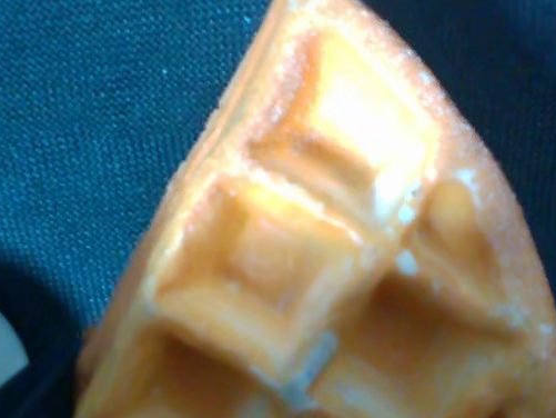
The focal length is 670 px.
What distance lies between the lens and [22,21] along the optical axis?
0.480 feet

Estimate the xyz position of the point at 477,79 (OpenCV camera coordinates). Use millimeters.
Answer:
(43, -28, 146)

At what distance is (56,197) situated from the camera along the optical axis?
0.160 meters

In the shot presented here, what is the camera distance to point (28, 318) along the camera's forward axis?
0.562 feet

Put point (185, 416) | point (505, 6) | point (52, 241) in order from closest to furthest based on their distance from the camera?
point (185, 416) < point (505, 6) < point (52, 241)

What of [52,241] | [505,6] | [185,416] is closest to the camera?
[185,416]

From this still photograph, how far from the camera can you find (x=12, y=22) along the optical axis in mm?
147

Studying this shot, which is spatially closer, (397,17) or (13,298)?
(397,17)

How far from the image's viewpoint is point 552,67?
145mm

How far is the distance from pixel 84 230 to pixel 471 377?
10.7 cm

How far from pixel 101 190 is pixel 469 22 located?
90mm

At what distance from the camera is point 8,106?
0.502 ft

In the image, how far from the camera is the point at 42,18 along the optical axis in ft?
0.479

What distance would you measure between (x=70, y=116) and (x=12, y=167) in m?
0.019

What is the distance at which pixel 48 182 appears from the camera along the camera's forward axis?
0.159m

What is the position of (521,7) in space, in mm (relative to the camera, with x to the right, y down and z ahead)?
(50, -42, 142)

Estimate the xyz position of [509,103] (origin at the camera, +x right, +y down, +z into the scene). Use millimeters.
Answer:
(50, -23, 148)

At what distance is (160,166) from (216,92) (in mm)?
22

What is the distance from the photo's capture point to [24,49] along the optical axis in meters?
0.149

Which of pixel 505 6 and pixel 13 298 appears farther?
pixel 13 298

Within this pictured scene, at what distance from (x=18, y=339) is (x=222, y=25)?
0.302ft

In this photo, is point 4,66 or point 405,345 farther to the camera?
point 4,66

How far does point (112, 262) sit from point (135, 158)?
0.090 feet
